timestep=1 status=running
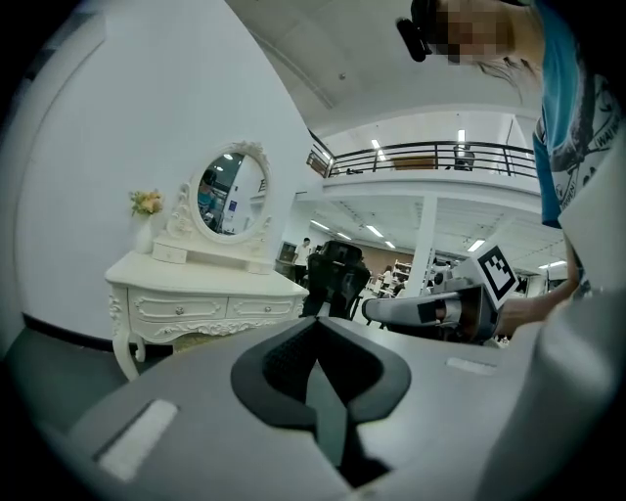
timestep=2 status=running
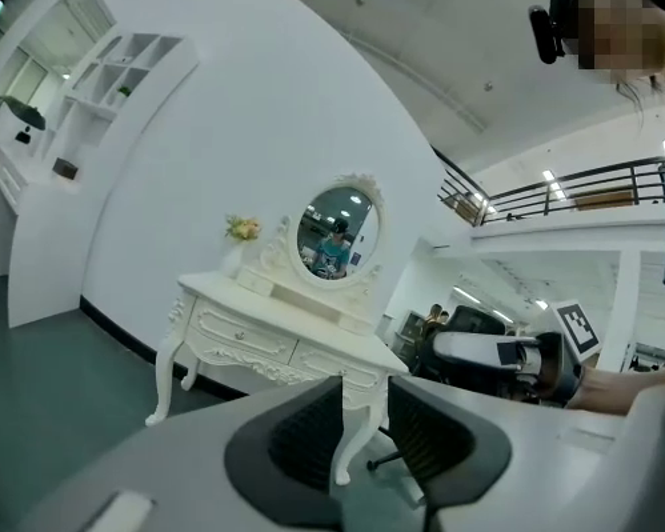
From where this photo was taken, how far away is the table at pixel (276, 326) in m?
0.685
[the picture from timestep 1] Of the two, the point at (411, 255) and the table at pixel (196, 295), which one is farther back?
point at (411, 255)
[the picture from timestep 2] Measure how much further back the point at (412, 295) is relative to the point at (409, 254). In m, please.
2.729
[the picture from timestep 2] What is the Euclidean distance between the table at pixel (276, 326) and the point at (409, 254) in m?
0.896
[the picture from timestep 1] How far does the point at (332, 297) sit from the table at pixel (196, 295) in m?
0.948
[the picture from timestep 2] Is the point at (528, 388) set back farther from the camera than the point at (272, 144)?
Nope.
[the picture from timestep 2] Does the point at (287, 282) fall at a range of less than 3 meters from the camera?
Yep.
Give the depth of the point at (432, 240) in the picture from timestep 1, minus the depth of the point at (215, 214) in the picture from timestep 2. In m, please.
0.838
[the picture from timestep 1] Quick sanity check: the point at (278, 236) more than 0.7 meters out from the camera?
Yep.
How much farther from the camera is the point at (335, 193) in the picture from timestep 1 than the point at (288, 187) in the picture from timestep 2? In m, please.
2.150
